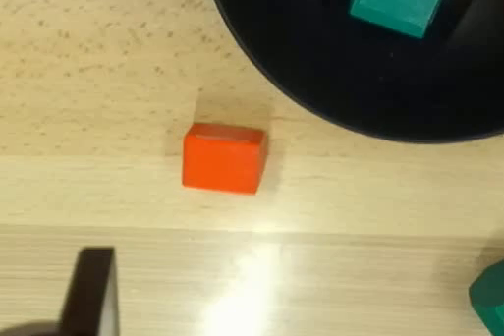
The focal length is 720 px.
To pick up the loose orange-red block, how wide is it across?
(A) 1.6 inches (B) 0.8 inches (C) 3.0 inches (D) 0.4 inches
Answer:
(A) 1.6 inches
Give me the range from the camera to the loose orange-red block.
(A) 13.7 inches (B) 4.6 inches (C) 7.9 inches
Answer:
(A) 13.7 inches
